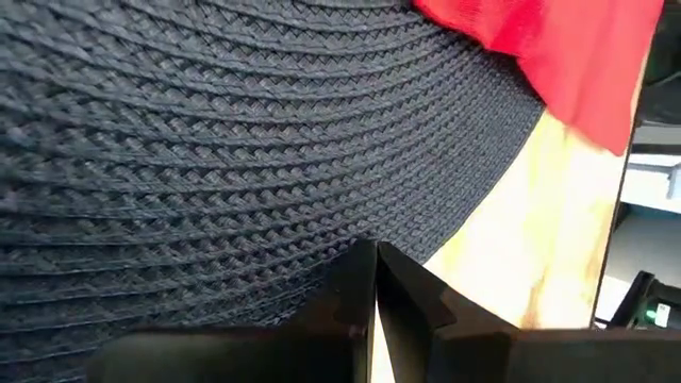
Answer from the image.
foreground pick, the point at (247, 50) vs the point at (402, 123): point at (247, 50)
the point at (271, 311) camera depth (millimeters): 94
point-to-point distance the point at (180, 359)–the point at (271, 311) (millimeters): 62
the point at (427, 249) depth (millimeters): 128
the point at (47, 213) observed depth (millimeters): 60
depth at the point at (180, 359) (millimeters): 35
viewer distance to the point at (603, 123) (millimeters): 219
